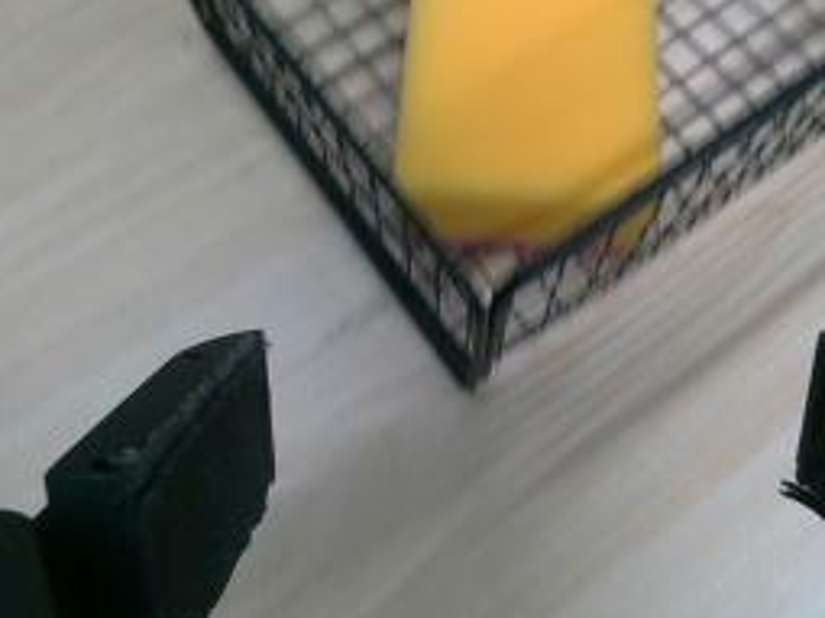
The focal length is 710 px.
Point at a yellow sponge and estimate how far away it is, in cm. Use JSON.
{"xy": [528, 105], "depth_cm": 18.2}
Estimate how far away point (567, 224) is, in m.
0.18
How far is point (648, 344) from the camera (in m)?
0.20
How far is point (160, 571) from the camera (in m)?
0.07
